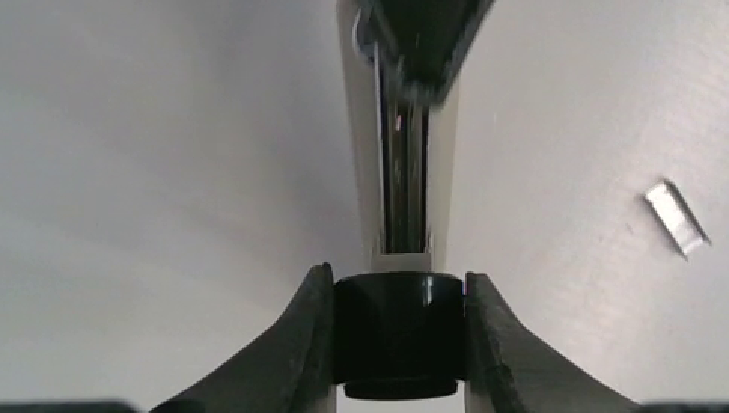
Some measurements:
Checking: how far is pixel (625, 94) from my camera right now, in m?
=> 0.260
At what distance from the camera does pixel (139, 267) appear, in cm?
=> 28.6
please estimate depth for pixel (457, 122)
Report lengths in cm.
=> 25.9
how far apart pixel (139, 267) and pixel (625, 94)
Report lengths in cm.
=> 21.7
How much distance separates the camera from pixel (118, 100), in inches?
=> 10.6
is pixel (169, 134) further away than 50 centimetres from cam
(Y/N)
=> N
